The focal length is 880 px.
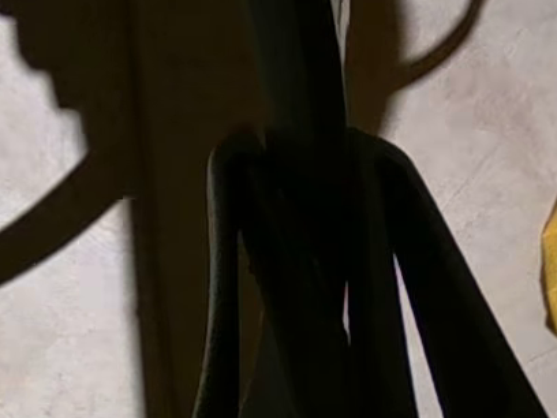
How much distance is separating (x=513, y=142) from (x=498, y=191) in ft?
0.069

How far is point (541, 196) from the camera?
1.144ft

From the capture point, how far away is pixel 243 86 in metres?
0.297

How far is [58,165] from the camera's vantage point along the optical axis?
0.965 ft

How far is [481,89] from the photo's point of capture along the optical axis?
31.8 cm

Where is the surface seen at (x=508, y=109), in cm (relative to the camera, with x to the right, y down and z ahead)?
(8.4, -3.7, 32.5)

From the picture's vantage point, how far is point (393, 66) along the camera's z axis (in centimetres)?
30.5

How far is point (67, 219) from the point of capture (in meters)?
0.305

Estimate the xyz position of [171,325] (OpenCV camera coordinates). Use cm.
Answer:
(-4.2, 4.5, 33.9)

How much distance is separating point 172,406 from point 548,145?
182 mm

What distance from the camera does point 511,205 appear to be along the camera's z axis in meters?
0.348

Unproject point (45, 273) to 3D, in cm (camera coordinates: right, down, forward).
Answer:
(-8.4, 2.3, 31.4)

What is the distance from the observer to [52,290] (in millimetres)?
319

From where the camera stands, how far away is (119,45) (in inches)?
10.98
